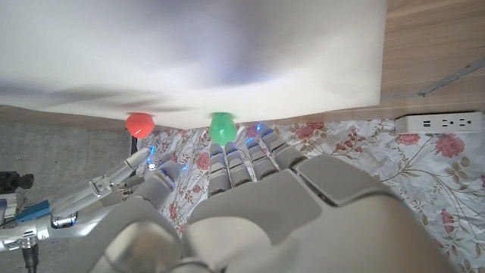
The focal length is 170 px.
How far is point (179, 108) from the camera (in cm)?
35.8
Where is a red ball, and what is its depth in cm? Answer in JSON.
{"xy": [140, 124], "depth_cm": 40.6}
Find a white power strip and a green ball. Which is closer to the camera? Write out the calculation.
White power strip: pixel (433, 121), depth ≈ 43.3 cm
Green ball: pixel (223, 131), depth ≈ 39.4 cm
Compare the depths: 39.4 < 43.3
Closer: green ball
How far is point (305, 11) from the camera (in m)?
0.111
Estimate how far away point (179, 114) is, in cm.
42.6
